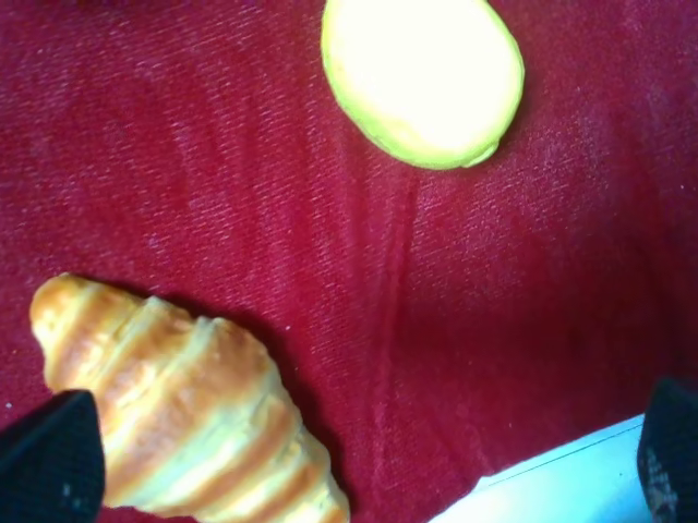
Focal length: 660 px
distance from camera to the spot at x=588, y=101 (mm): 301
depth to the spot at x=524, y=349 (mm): 314
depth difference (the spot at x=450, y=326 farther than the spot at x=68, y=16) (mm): 40
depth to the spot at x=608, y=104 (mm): 302
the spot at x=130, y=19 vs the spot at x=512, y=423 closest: spot at x=130, y=19
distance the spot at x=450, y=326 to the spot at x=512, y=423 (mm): 58
